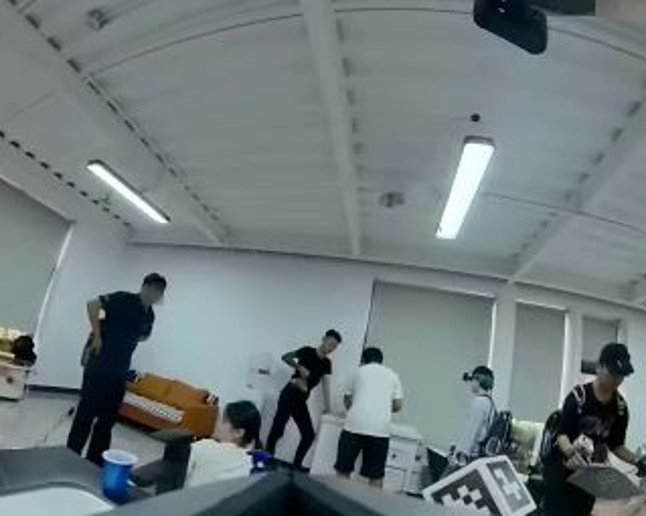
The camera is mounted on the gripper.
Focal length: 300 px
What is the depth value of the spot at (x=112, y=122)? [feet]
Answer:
7.5
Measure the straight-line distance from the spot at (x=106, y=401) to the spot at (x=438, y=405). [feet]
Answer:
11.2
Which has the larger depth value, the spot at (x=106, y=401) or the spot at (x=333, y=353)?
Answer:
spot at (x=333, y=353)
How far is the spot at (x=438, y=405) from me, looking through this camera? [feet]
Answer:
10.7
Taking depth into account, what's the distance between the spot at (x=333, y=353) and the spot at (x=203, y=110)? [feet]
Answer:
9.6
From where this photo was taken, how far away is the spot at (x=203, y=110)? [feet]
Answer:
7.5
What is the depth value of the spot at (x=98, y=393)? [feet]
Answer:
5.2
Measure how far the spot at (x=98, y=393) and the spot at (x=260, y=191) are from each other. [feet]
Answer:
8.1
